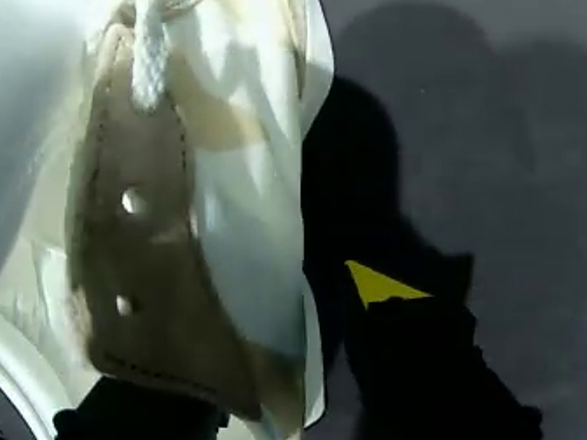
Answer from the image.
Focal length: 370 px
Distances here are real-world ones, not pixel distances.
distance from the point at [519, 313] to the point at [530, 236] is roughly 3.8 centimetres
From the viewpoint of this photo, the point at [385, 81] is 13.4 centimetres away.
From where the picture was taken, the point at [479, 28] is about 12.3 centimetres away.
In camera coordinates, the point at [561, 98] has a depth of 12.4 centimetres.
